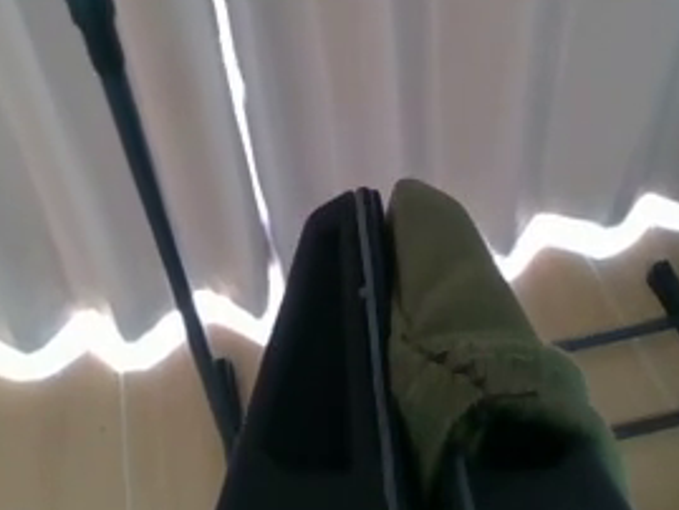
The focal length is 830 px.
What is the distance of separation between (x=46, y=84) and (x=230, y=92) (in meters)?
0.218

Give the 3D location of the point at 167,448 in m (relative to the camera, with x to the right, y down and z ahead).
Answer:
(-0.259, 0.285, 1.229)

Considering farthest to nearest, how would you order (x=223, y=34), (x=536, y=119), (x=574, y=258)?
(x=574, y=258)
(x=536, y=119)
(x=223, y=34)

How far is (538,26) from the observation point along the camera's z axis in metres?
1.065

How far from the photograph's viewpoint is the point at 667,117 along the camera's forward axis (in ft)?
4.103

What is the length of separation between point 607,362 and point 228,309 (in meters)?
0.598

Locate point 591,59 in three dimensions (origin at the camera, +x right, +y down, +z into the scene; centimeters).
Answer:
(34.5, -27.2, 114.4)

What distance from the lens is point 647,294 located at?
4.384 ft

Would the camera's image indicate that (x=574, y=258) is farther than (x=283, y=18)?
Yes

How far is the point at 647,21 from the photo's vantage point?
1.106 m

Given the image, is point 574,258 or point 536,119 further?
point 574,258

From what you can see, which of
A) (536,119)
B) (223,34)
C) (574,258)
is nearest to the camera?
(223,34)

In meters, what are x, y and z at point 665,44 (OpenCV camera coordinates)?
(0.442, -0.290, 1.134)

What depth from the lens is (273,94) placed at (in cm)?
105.4

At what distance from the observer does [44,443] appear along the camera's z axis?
1.247 metres

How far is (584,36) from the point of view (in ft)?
3.657

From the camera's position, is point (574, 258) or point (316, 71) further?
point (574, 258)

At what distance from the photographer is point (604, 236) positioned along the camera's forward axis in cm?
139.5

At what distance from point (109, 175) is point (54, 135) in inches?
4.09

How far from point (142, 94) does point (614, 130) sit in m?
0.691

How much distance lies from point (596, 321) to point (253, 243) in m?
0.554

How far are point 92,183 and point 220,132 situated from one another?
0.185 metres

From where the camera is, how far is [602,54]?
3.731 feet
